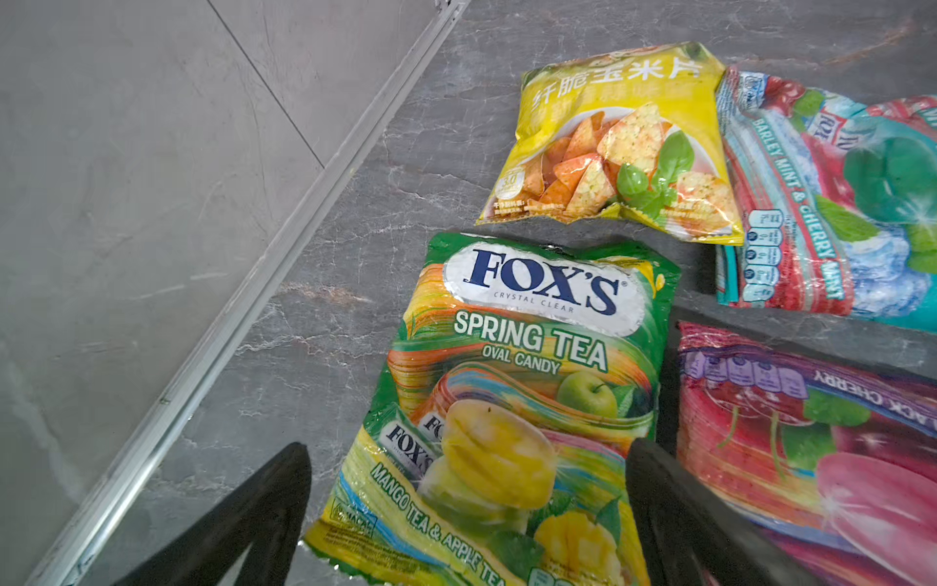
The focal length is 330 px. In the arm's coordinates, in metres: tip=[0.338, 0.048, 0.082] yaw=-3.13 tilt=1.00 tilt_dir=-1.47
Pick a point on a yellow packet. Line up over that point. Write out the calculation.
Yellow packet: at (616, 151)
Spot straight below the gripper: (483, 469)
Offset right in the image ≈ 0.075 m
Offset up in the image ≈ 0.132 m
Image right, in the arm's axes = (cos(yaw), sin(yaw)) = (cos(-3.13), sin(-3.13)) = (-1.000, -0.012)
Image up, in the arm's axes = (-sin(yaw), cos(yaw)) = (0.012, -1.000)
Move = offset right × image right + offset up × image up = 0.075 × (-1.000, -0.012) + 0.132 × (0.012, -1.000) = (-0.073, -0.133) m
Goal = tip + move = (0.338, 0.048) + (-0.073, -0.133) = (0.265, -0.085) m
Length of the move = √((-0.073)² + (-0.133)²) = 0.152 m
Lined up already (within 0.02 m)? 0.152 ≥ 0.02, so no
